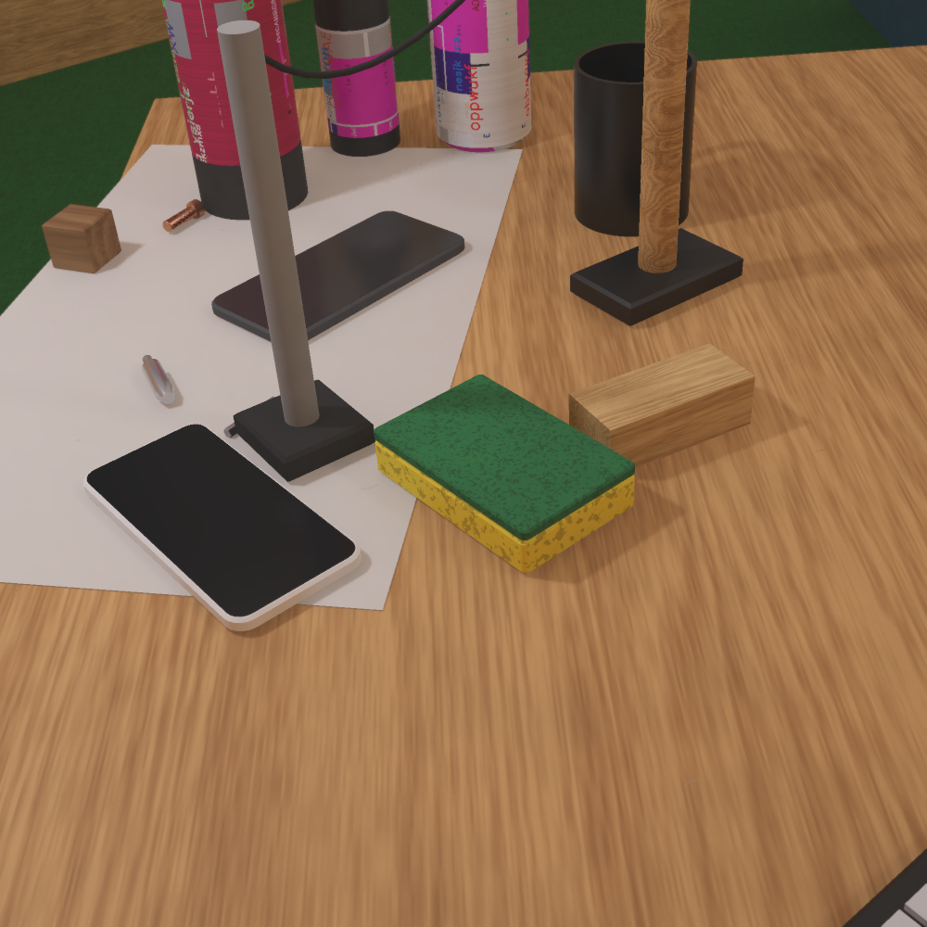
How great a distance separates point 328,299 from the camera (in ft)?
2.462

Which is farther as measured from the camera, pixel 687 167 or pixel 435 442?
pixel 687 167

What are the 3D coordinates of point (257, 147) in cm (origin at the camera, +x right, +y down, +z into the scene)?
(-9.0, -13.7, 54.4)

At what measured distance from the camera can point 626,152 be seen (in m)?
0.779

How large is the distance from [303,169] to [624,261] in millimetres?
258

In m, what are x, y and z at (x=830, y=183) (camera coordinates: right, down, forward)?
(0.252, -0.193, 0.860)

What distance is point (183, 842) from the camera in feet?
1.492

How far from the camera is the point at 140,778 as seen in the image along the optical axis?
18.87 inches

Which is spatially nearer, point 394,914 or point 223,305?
point 394,914

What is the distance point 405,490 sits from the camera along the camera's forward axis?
2.006 feet

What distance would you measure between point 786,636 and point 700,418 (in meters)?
0.139

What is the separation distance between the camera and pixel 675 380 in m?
0.624

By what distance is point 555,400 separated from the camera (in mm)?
667

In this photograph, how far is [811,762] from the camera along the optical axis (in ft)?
1.534

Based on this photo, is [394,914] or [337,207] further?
[337,207]

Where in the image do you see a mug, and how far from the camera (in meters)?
(617,137), 0.774 meters

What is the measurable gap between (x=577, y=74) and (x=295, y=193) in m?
0.218

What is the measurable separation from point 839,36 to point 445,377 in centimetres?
289.3
